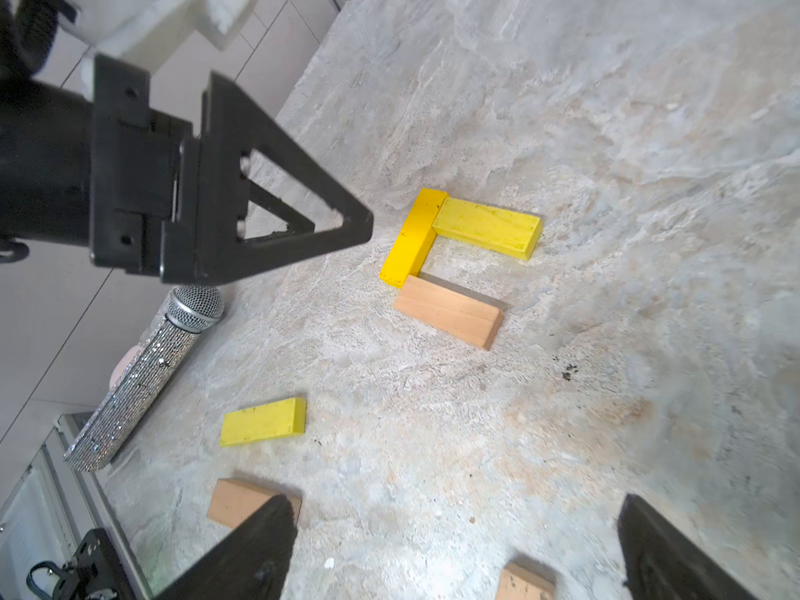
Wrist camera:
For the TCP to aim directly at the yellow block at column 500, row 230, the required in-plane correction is 0.037 metres right and 0.025 metres up.
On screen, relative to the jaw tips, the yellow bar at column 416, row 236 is higher.
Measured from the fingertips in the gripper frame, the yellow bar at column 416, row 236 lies 0.033 metres left, 0.012 metres up and 0.236 metres forward.
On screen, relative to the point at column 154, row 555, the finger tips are higher.
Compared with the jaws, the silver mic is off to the left.
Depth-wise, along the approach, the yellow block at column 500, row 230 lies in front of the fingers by 0.206 metres.
